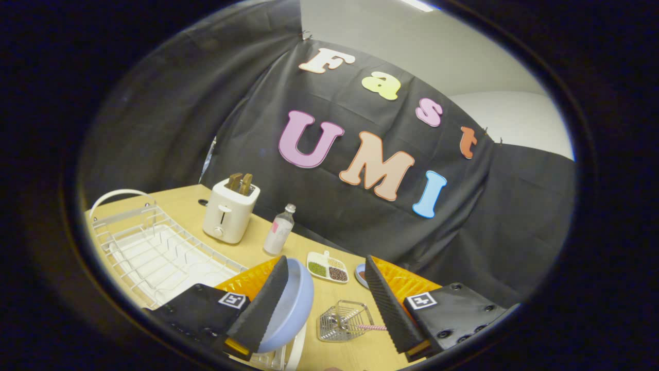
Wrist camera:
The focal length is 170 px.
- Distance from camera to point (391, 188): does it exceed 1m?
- No.
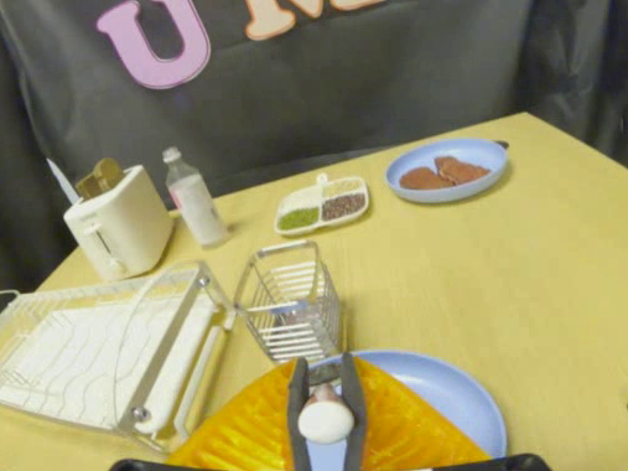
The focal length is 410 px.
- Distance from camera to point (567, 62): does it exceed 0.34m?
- Yes.
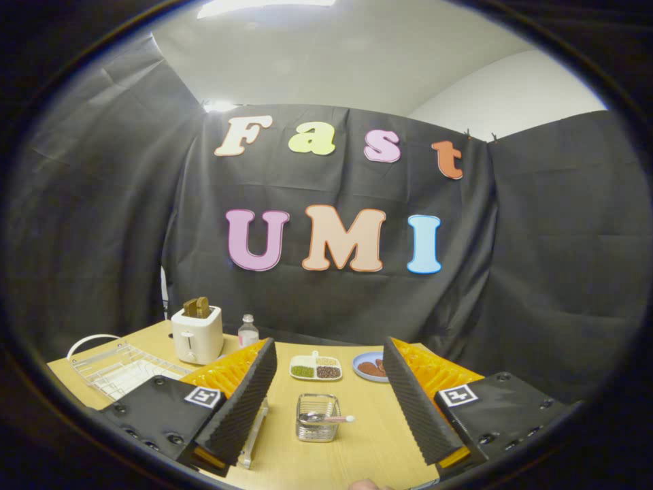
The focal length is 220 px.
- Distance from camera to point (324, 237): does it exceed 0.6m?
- Yes.
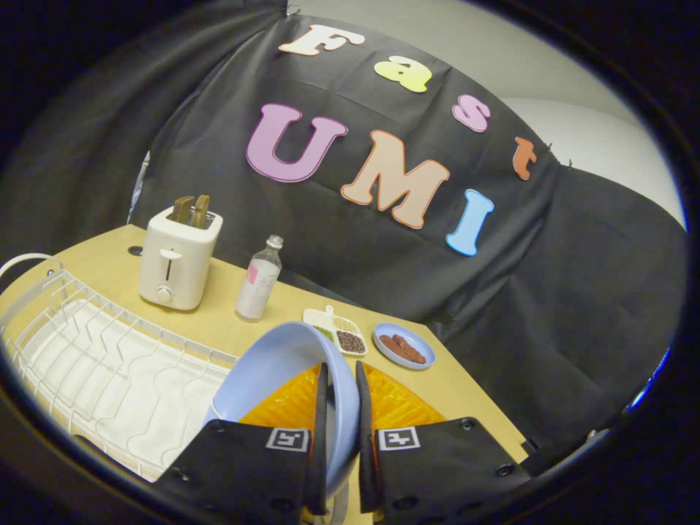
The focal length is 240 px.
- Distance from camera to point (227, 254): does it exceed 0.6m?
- Yes.
